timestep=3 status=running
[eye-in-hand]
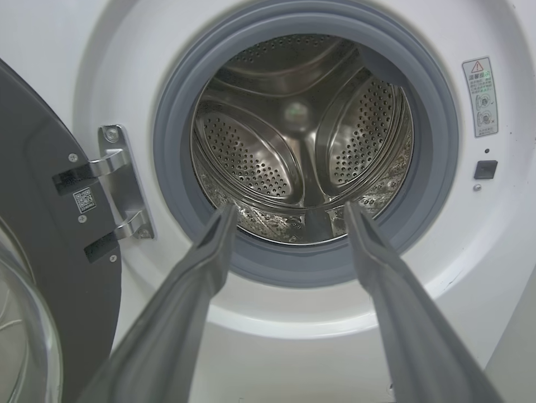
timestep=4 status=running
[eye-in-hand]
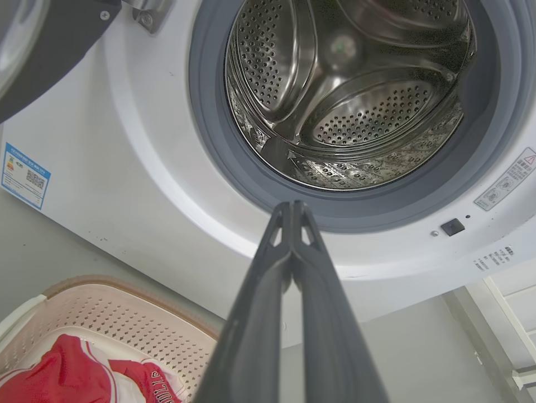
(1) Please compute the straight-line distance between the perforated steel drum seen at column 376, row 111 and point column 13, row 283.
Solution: They're about 75.2 cm apart.
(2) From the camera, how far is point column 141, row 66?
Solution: Looks like 30.2 cm.
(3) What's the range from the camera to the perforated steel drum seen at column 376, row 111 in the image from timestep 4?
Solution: Somewhere near 63.8 cm.
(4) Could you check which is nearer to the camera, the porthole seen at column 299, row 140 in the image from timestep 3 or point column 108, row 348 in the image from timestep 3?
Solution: It's point column 108, row 348 in the image from timestep 3.
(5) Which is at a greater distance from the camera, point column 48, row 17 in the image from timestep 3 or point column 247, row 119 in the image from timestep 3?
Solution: Probably point column 247, row 119 in the image from timestep 3.
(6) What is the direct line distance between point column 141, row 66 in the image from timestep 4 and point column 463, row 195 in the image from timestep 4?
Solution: Around 39.1 cm.
